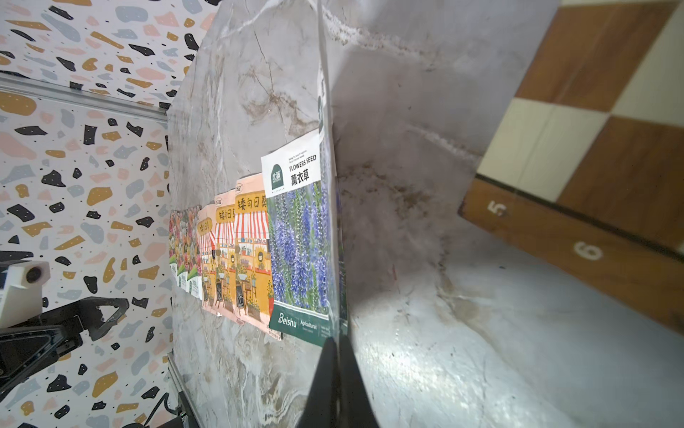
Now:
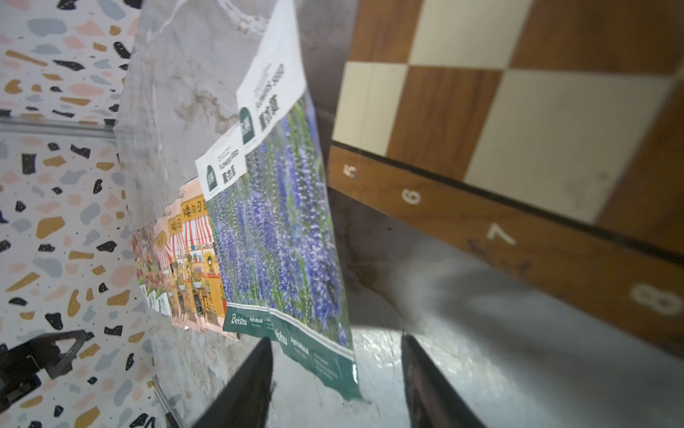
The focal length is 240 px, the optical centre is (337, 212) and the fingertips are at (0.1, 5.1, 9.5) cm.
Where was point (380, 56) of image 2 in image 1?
[567, 100]
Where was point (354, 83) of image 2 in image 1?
[521, 121]
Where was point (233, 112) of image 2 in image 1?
[315, 117]
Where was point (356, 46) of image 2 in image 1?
[529, 84]
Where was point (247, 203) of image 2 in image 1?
[319, 209]
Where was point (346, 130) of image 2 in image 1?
[499, 166]
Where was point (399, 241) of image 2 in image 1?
[515, 283]
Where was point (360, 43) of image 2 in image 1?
[537, 82]
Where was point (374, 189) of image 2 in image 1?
[531, 234]
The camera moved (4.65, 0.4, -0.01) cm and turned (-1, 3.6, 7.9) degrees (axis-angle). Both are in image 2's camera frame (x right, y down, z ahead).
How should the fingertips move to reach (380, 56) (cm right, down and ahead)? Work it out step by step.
In image 1: (567, 100)
Lens distortion: small
Corrected for the turn = (567, 100) rotated by (1, -3.6, -7.9) degrees = (525, 73)
Disparity in x = 525 − 380 = 145 px
Pixels from centre = 525 − 337 = 188 px
Depth = (focal length × move right − pixels from centre × move ahead) / disparity = (240 × 4.65 − 188 × (-0.01)) / 145 = (1116 − (-1.88)) / 145 = 1117.88 / 145 = 7.7 cm
Right of the camera ≈ 1.4 cm
Down from the camera ≈ -4.7 cm
From the fingertips = (right, down, depth) − fingertips = (1.4, -4.7, 7.7) − (0.1, 5.1, 9.5) = (1.3, -9.8, -1.8) cm
Between the fingers? no
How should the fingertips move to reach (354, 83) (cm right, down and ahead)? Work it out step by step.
In image 1: (521, 121)
Lens distortion: small
Corrected for the turn = (521, 121) rotated by (1, -3.6, -7.9) degrees = (486, 98)
Disparity in x = 486 − 354 = 132 px
Pixels from centre = 486 − 337 = 149 px
Depth = (focal length × move right − pixels from centre × move ahead) / disparity = (240 × 4.65 − 149 × (-0.01)) / 132 = (1116 − (-1.49)) / 132 = 1117.49 / 132 = 8.5 cm
Right of the camera ≈ 0.6 cm
Down from the camera ≈ -4.2 cm
From the fingertips = (right, down, depth) − fingertips = (0.6, -4.2, 8.5) − (0.1, 5.1, 9.5) = (0.5, -9.3, -1.0) cm
Between the fingers? no
